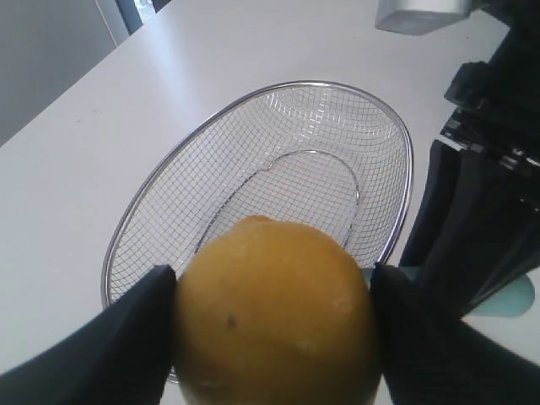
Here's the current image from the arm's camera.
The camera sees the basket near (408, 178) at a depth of 34 cm.
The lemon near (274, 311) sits 9 cm from the camera.
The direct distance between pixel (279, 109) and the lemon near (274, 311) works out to 37 cm.
